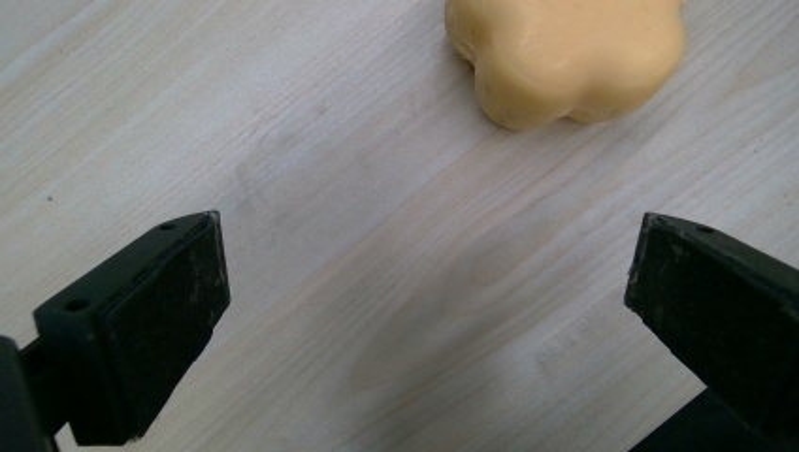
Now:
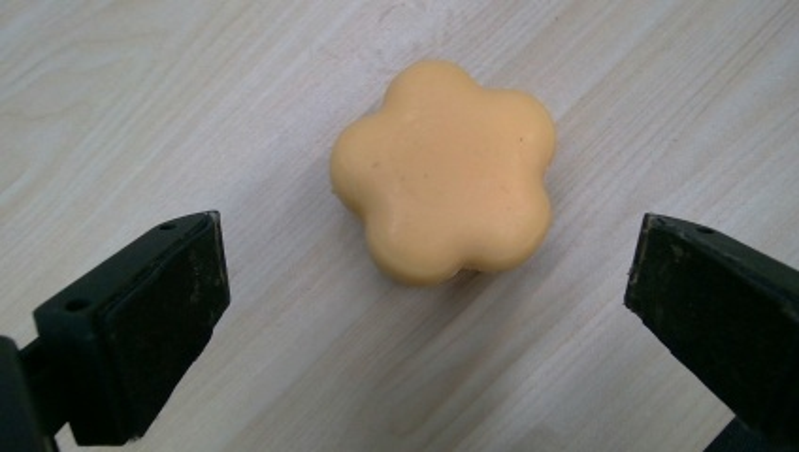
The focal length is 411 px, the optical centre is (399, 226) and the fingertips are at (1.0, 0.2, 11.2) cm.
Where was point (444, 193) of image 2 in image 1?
[580, 9]
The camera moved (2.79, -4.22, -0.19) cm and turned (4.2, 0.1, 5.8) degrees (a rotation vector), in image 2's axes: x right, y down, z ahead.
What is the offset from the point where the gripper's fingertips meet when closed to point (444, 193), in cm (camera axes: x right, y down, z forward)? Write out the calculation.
Match in image 1: (580, 9)
Lens distortion: small
Without the rotation = (580, 9) rotated by (-4.2, -0.1, -5.8) degrees = (552, 30)
Shift in y = 30 - 193 = -163 px
Pixels from centre = 30 - 226 = -196 px
Depth = (focal length × move down - pixels from centre × move ahead) / shift = (411 × (-4.22) - (-196) × (-0.19)) / (-163) = (-1734.42 - 37.24) / (-163) = -1771.66 / (-163) = 10.9 cm
Right of the camera = (x - centre x) × depth / focal length = (444 - 399) × 10.9 / 411 = 1.2 cm
Down from the camera = (y - centre y) × depth / focal length = (193 - 226) × 10.9 / 411 = -0.9 cm
Offset = (right, down, depth) - fingertips = (1.2, -0.9, 10.9) - (1.0, 0.2, 11.2) = (0.2, -1.1, -0.3) cm
Between the fingers? maybe
